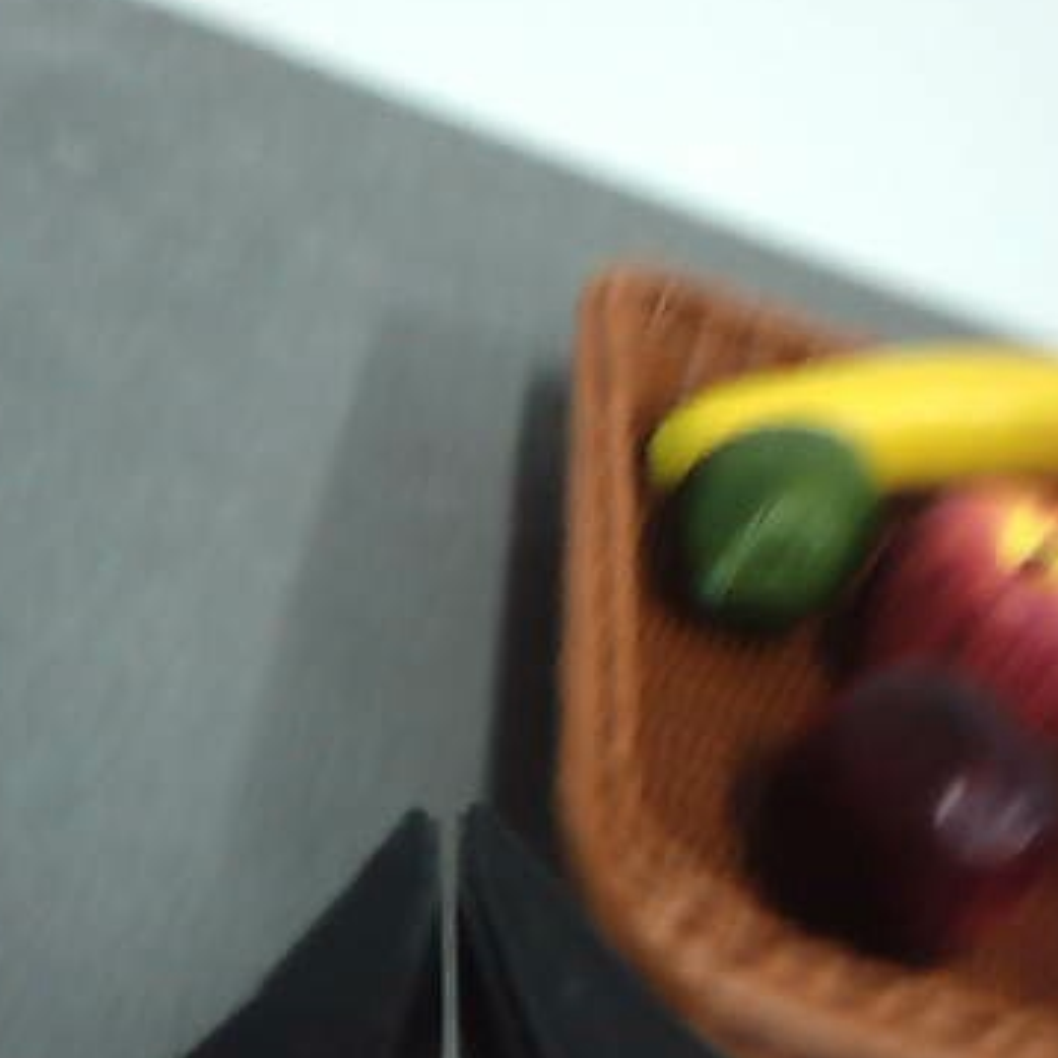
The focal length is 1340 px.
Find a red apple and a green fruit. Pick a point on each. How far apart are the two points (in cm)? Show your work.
Red apple: pixel (1015, 583), depth ≈ 35.0 cm
Green fruit: pixel (772, 515), depth ≈ 37.2 cm
Difference in the image plane ≈ 6.0 cm
Depth difference = 37.2 - 35.0 = 2.2 cm
Distance = sqrt(difference in the image plane^2 + depth difference^2) = sqrt(6.0^2 + 2.2^2) = 6.4 cm
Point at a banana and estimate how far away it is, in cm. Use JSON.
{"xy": [932, 418], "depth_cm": 43.1}
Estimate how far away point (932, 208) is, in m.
0.73
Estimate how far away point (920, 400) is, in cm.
43.3
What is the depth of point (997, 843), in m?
0.28
